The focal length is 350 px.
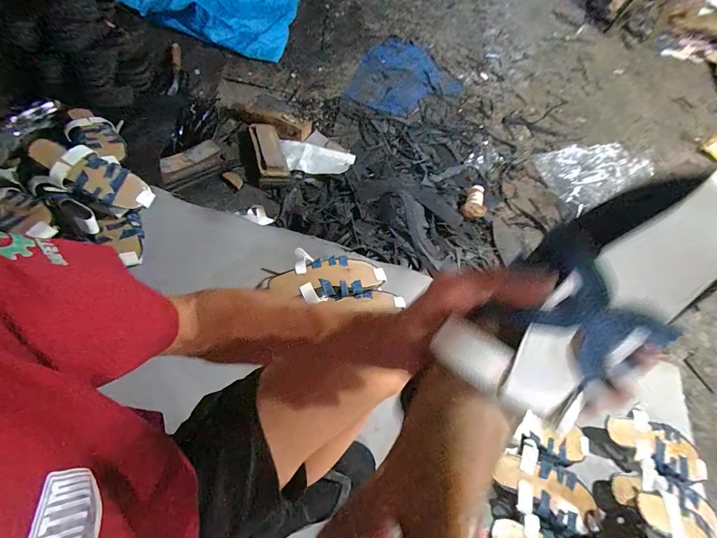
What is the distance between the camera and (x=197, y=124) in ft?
3.702

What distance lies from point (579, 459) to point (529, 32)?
5.994 feet

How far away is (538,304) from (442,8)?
1899 mm

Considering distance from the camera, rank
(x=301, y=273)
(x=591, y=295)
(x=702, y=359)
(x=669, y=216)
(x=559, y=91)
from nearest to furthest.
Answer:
(x=669, y=216) < (x=591, y=295) < (x=301, y=273) < (x=702, y=359) < (x=559, y=91)

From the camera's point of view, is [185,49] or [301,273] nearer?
[301,273]

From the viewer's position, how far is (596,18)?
5.823ft

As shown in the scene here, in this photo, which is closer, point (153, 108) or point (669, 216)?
point (669, 216)

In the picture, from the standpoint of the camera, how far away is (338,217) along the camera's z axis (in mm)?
945

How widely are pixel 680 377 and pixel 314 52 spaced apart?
5.015 feet

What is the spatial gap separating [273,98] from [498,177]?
84.5 cm

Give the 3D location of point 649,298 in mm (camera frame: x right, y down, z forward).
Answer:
(165, 17, 197)

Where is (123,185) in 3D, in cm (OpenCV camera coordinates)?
(-51.1, -18.2, 75.5)

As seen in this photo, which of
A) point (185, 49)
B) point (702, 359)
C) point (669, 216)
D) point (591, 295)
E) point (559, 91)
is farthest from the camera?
point (559, 91)

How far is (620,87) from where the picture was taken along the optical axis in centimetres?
148.8

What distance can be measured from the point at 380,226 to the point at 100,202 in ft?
2.110

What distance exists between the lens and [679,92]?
1.475m

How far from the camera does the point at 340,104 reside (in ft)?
4.141

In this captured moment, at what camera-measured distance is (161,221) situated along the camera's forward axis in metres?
0.826

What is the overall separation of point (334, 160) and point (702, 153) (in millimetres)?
1391

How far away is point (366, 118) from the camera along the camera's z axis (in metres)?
1.254

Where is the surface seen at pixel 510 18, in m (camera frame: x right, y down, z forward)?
(0.742, -1.225, 1.695)

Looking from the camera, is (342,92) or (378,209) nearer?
(378,209)

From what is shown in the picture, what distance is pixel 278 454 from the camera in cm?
42.8
